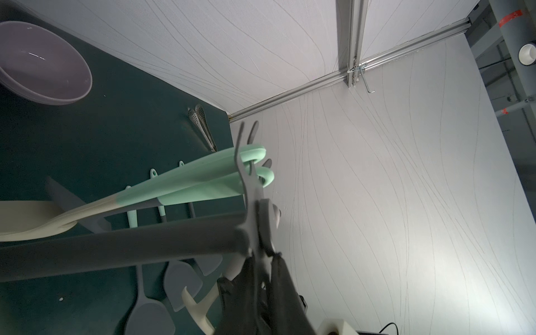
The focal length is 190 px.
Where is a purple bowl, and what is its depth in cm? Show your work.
Position in the image: (45, 72)
Endpoints: (46, 29), (46, 103)
Apparent size = 103 - 29 = 74 px
Actual size: about 11.8 cm
Depth = focal length * actual size / apparent size = 190 * 11.8 / 74 = 30.3 cm
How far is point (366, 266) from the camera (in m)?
0.717
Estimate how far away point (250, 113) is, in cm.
91.8
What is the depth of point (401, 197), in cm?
68.6
